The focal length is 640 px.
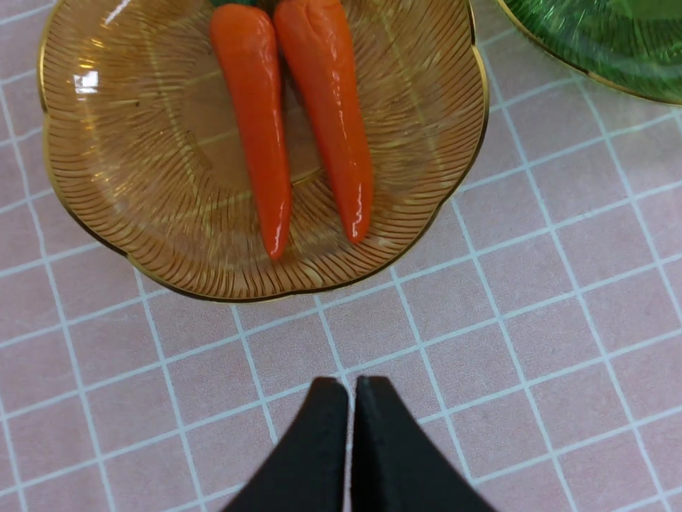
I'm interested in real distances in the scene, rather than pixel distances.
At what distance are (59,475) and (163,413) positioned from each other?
66 mm

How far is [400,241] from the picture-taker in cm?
34.8

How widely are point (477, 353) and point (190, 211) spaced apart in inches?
7.29

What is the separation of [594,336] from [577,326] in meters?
0.011

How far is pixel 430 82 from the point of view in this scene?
1.249 feet

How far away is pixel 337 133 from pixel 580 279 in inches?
6.39

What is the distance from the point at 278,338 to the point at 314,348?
0.84 inches

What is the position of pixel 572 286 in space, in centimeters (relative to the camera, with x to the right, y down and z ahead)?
(13.3, 1.7, 37.1)

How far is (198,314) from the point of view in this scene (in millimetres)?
371

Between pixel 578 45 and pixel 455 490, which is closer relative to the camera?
pixel 455 490

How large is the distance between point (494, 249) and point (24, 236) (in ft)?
0.908

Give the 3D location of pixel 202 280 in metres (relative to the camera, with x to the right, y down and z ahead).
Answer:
(-0.075, 0.013, 0.348)

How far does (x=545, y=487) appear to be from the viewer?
13.88 inches

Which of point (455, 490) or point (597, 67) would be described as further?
point (597, 67)

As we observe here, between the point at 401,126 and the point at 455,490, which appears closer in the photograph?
the point at 455,490

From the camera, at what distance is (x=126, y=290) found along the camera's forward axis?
37.4 centimetres

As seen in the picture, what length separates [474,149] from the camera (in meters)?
0.349

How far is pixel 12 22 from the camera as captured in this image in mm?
401

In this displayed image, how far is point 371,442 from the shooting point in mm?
92

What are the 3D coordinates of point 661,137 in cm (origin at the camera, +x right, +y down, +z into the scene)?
(19.0, -7.0, 38.5)

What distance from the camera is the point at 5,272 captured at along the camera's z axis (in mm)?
376
